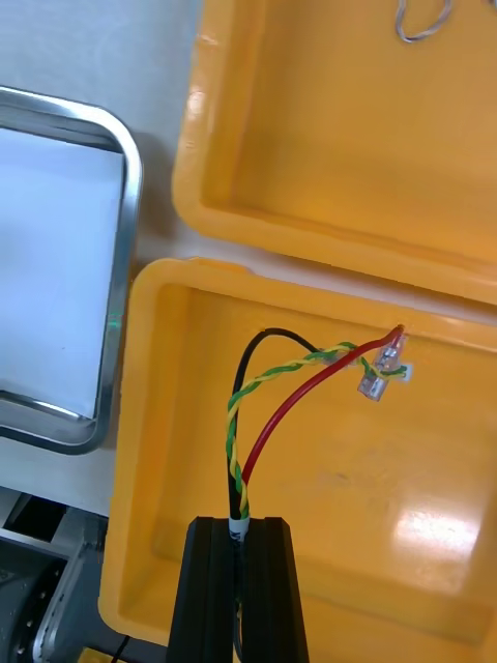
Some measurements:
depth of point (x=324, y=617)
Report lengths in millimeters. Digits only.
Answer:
354
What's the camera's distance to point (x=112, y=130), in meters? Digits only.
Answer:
0.252
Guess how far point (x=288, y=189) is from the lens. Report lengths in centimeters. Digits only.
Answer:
27.6
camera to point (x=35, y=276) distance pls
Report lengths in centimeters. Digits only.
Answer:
31.9
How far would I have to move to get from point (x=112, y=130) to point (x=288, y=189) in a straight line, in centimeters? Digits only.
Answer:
11.8
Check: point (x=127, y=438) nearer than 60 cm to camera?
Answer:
yes
